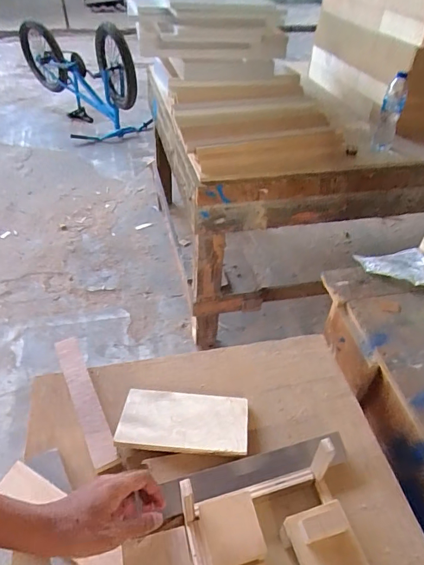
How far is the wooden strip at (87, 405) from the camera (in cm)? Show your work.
Endpoints: (65, 339), (109, 468)
Real size ≈ 22.3 cm
Size in the image = √((109 - 65)² + (468 - 339)²) = 136 px
Focal length ≈ 420 px
Depth = focal length × real size / size in the image = 420 × 22.3 / 136 = 68.9 cm
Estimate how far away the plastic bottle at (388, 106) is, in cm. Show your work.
Endpoints: (403, 71), (378, 150)
Real size ≈ 27.5 cm
Size in the image = √((403 - 378)² + (150 - 71)²) = 83 px
Depth = focal length × real size / size in the image = 420 × 27.5 / 83 = 139.2 cm
